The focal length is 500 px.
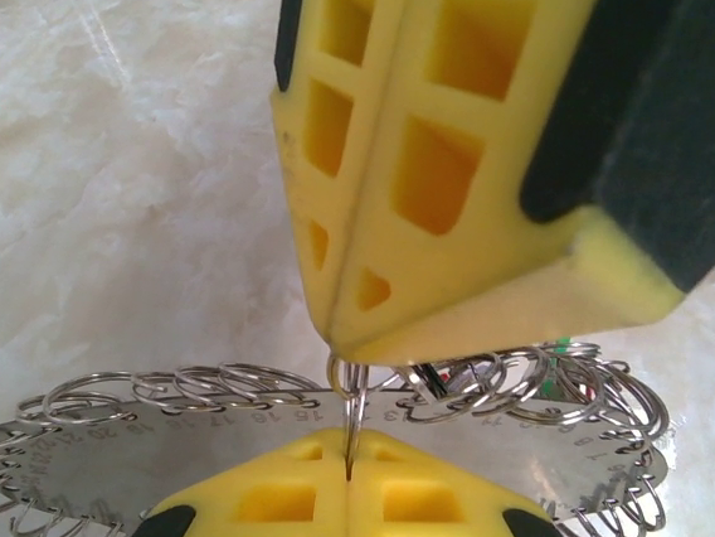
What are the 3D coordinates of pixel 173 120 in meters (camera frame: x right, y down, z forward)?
(-0.119, -0.096, 0.318)

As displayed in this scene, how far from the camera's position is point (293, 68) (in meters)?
0.066

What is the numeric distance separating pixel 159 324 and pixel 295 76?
19.7 cm

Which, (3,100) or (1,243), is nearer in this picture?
(1,243)

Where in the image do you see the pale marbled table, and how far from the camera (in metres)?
(103,158), 0.300 metres

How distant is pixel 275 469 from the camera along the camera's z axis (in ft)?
0.242

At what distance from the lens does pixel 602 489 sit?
13.0cm

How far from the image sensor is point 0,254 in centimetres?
26.0

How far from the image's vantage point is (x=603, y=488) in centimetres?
13.0

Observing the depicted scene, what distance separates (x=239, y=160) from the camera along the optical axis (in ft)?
0.971

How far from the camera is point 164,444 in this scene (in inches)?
4.37

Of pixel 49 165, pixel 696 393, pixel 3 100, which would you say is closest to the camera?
pixel 696 393

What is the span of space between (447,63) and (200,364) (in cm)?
20.4

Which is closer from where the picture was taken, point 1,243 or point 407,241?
point 407,241

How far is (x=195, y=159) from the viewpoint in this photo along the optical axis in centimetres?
29.8

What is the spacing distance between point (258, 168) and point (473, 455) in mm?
220

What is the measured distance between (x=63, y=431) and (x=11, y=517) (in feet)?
0.374

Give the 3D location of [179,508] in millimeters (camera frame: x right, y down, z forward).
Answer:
(-23, 31, 63)
